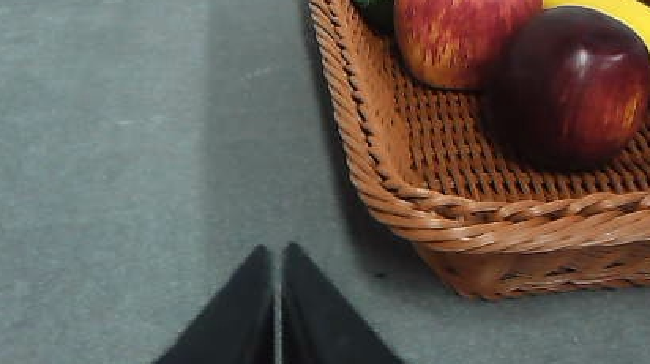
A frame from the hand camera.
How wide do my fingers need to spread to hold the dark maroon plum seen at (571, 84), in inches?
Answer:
2.3in.
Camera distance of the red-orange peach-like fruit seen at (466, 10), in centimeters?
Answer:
32.1cm.
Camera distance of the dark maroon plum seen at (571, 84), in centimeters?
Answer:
27.4cm.
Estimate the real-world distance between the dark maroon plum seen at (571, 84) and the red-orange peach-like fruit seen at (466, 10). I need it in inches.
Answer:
2.5in.
